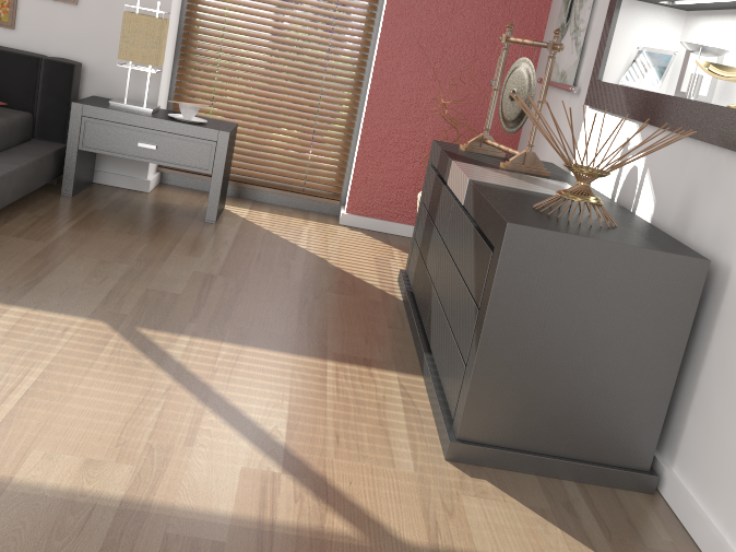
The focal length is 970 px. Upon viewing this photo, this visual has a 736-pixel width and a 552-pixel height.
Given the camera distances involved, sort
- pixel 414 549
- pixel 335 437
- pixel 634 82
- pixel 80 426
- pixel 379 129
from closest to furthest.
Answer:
pixel 414 549 < pixel 80 426 < pixel 335 437 < pixel 634 82 < pixel 379 129

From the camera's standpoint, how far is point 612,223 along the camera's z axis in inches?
99.0

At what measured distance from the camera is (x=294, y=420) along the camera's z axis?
2437 mm

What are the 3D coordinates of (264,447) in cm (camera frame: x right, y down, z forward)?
(-24, 40, 225)

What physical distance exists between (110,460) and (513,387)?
961 millimetres

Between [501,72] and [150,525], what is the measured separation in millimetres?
2404

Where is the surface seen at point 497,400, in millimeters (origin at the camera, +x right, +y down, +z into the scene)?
(317, 305, 2367)

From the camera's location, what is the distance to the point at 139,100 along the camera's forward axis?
4.70m

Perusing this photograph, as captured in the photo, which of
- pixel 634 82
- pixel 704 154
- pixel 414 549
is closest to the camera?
pixel 414 549

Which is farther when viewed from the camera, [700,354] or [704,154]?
[704,154]

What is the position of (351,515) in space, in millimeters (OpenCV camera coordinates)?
(-35, 499, 2015)

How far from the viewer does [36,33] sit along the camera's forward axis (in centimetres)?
461

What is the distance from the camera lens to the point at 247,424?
2354mm

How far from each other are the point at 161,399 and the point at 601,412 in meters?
1.09

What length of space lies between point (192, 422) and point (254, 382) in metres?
0.35

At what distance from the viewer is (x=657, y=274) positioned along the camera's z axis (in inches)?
90.7

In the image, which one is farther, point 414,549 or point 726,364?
point 726,364

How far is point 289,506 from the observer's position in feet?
6.56

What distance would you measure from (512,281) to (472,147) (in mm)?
1513

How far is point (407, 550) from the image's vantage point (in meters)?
1.92

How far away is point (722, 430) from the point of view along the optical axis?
7.28 ft

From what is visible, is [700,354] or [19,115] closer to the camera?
[700,354]

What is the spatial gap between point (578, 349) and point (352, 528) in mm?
741
